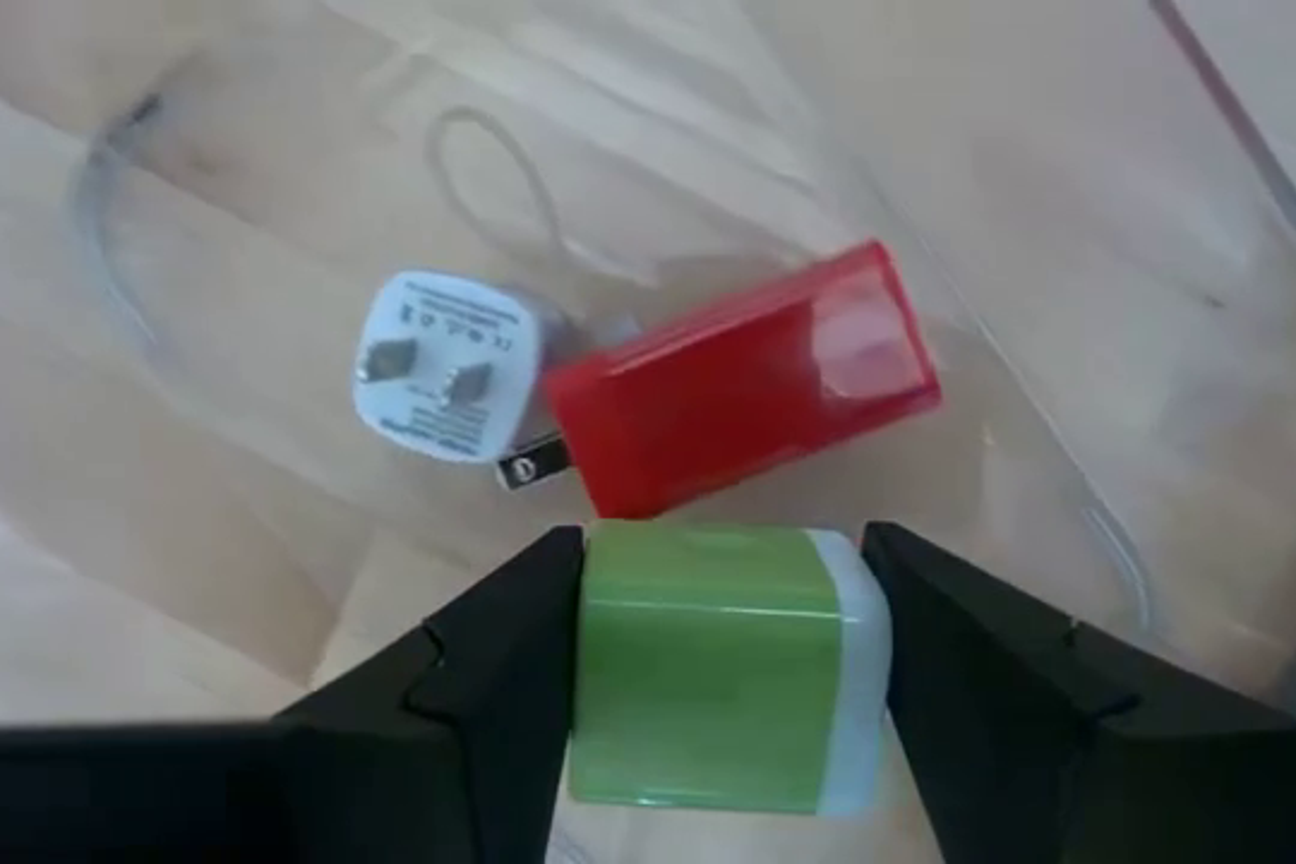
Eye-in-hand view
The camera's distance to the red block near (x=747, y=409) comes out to 119 mm.
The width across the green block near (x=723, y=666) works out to 37 mm.
